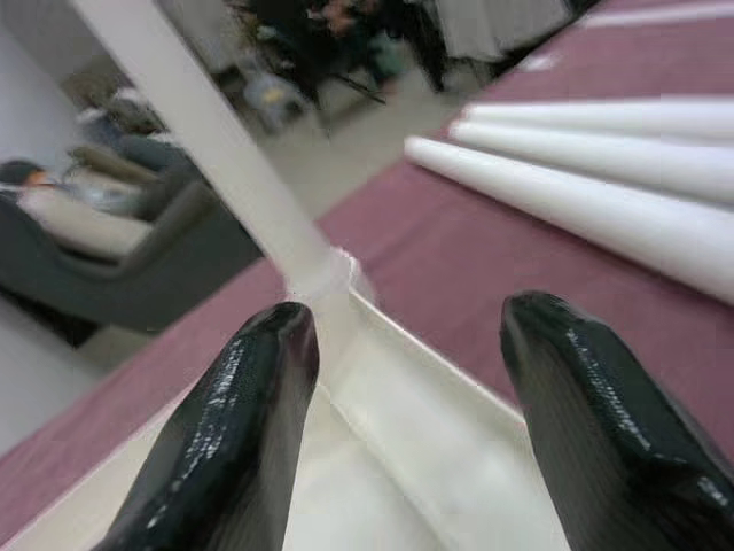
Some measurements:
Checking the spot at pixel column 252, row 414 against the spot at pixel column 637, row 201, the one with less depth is the spot at pixel column 252, row 414.
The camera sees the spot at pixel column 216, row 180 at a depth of 266 mm.
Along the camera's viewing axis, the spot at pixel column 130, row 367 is 476 mm out.
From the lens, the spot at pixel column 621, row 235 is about 241 mm away.
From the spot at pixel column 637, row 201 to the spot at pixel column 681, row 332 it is 72 mm.
